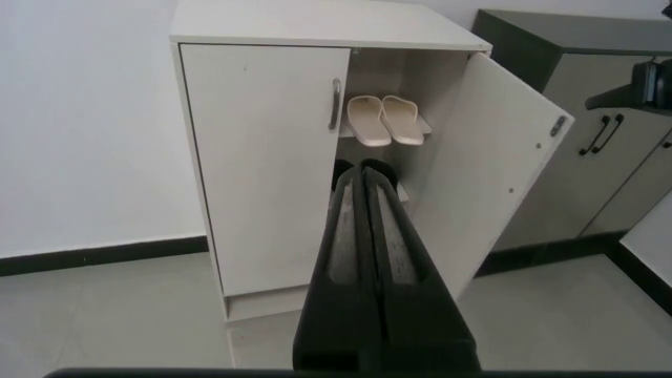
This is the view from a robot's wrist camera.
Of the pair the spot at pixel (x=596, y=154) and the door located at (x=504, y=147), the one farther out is the spot at pixel (x=596, y=154).
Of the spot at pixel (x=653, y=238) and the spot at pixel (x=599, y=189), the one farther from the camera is the spot at pixel (x=653, y=238).
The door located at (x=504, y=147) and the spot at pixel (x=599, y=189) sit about 30 inches from each other.
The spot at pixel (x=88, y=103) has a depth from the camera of 33 inches.
